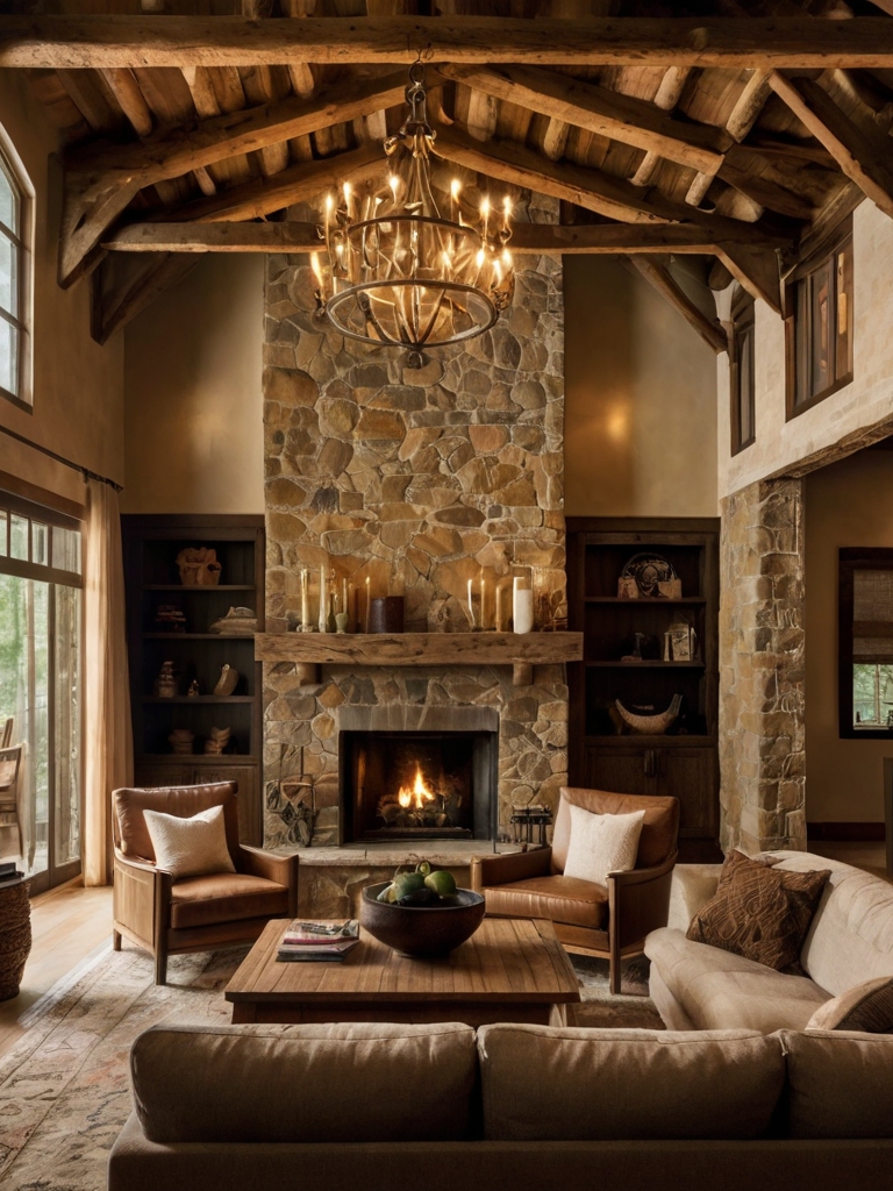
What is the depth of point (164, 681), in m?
7.902
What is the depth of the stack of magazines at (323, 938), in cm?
386.5
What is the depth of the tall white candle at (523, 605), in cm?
727.3
